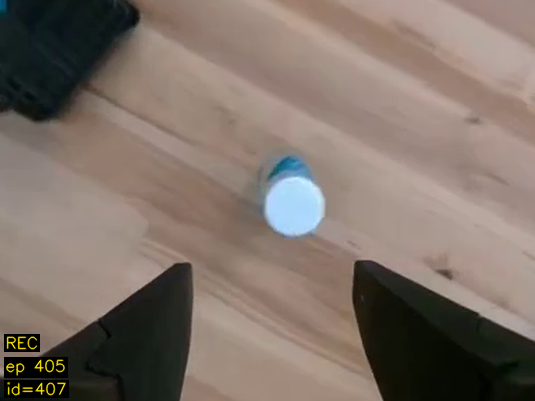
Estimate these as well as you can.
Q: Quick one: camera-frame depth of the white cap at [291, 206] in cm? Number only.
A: 16.8
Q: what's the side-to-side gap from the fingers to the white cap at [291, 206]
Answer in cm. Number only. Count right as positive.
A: +0.9
